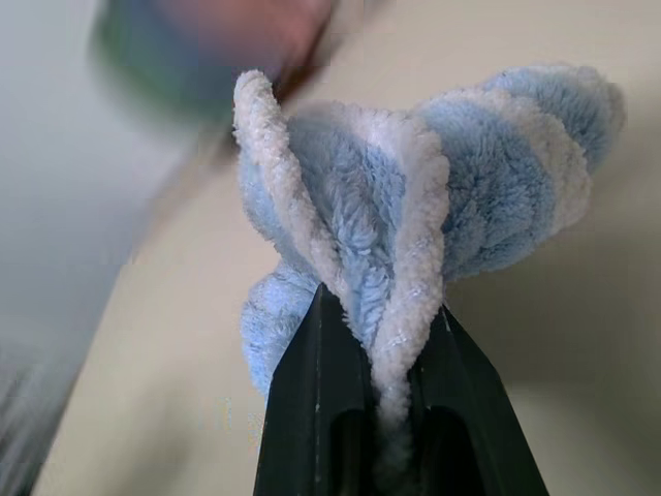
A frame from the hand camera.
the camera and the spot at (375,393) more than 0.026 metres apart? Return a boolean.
True
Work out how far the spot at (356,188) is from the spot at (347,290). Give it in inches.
0.7 inches
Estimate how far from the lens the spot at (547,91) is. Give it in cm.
9.0 centimetres
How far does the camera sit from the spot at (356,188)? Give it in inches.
2.8 inches
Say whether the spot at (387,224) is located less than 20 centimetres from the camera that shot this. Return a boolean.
True
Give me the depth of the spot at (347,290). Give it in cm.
6.7 centimetres
